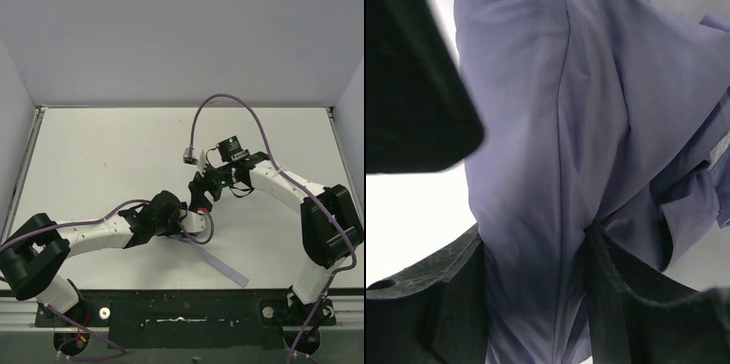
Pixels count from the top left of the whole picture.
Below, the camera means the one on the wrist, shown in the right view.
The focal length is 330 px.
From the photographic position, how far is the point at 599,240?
111 mm

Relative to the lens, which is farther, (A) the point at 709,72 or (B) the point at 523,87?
(A) the point at 709,72

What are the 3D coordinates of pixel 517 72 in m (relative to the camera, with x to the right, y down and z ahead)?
(-0.009, -0.033, 0.101)

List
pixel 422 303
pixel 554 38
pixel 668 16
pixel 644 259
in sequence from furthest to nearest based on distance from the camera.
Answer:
pixel 644 259 → pixel 668 16 → pixel 554 38 → pixel 422 303

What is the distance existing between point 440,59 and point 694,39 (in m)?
0.10

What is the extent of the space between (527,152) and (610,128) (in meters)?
0.03

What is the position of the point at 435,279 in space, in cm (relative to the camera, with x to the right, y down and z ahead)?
(-2.7, 2.3, 7.9)

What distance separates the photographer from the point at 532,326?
0.394ft

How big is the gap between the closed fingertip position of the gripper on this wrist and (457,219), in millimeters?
110

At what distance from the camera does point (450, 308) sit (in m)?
0.07

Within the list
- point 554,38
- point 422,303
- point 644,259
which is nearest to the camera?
point 422,303

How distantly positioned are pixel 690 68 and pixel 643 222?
2.51 inches

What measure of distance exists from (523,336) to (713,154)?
0.11 metres

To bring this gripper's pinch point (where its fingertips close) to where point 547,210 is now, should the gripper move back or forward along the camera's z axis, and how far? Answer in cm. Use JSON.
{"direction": "back", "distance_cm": 4.3}

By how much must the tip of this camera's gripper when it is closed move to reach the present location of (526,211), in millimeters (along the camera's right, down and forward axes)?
(-5, -9, -42)

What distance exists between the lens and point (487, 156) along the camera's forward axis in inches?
4.28

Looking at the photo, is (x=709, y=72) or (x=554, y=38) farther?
(x=709, y=72)

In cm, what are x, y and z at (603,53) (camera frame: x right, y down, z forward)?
(1.8, -4.2, 10.7)

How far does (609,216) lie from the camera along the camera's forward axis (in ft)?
0.43

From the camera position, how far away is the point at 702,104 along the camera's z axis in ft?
0.40

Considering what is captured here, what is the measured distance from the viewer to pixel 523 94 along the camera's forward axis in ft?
0.33

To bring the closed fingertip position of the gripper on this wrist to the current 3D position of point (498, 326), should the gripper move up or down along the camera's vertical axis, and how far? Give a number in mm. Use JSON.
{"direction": "down", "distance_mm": 35}

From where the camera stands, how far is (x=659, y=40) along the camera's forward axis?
11.7 centimetres

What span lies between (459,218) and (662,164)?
15.9 cm

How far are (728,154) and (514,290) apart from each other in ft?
0.33

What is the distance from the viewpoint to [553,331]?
122 millimetres

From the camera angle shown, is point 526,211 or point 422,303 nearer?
point 422,303
